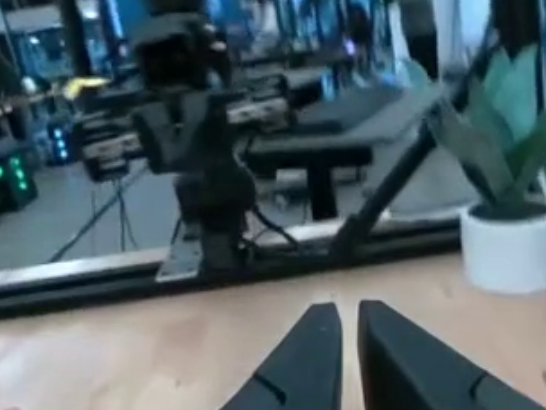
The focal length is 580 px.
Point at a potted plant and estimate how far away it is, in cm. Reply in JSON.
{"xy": [512, 231], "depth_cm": 54.1}
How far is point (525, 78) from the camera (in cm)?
56.8
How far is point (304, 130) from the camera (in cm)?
113.6
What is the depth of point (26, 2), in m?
4.675
